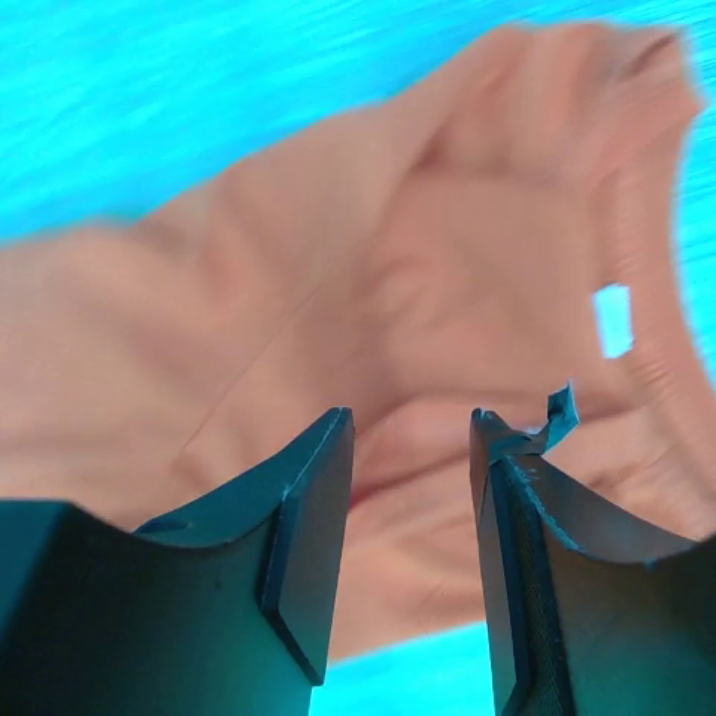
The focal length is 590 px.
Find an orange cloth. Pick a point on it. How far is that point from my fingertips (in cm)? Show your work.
Where the fingertips would meet: pixel (408, 428), depth ≈ 14.9 cm
Orange cloth: pixel (399, 264), depth ≈ 24.4 cm
Forward = object depth - fingertip depth = 24.4 - 14.9 = 9.5 cm
Right of the fingertips ≈ -0.6 cm
Down from the fingertips ≈ -5.7 cm
Straight-line distance = √(forward² + right² + down²) = √(9.5² + (-0.6)² + (-5.7)²) = 11.1 cm
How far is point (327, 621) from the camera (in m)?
0.117
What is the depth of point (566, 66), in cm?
23.5
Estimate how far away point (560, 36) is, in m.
0.234
